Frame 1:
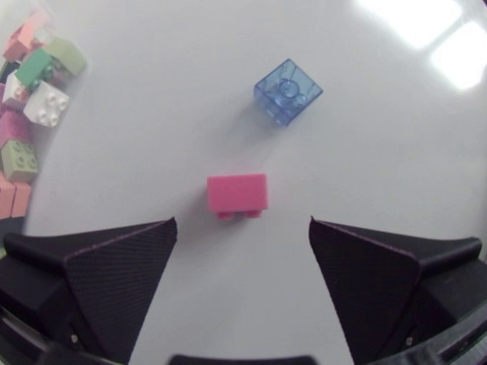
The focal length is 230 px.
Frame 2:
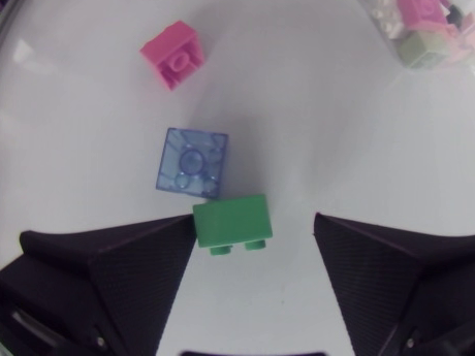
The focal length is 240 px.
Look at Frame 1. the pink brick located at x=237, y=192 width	2 cm
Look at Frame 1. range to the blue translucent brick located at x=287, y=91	13 cm
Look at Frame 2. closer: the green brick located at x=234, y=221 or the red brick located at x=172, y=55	The green brick
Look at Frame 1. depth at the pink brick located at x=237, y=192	12 cm
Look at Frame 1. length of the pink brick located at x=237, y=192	3 cm
